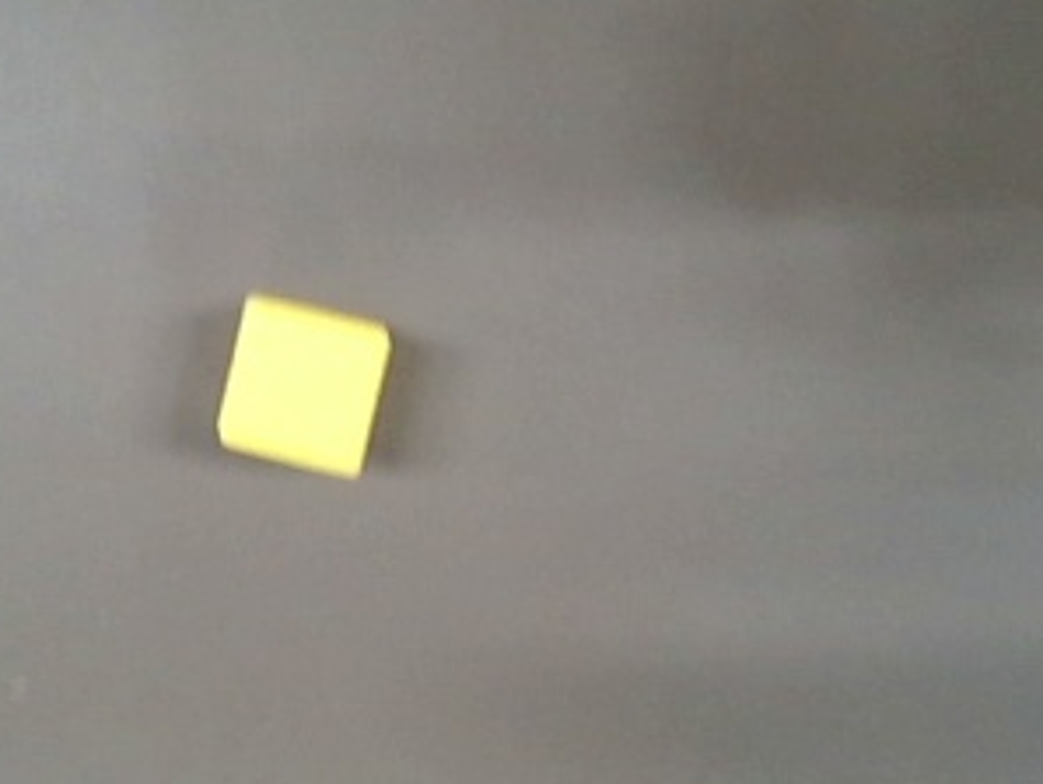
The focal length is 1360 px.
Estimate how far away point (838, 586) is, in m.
0.51
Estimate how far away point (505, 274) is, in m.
0.50
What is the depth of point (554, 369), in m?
0.51
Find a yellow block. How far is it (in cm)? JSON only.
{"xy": [306, 383], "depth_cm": 45.9}
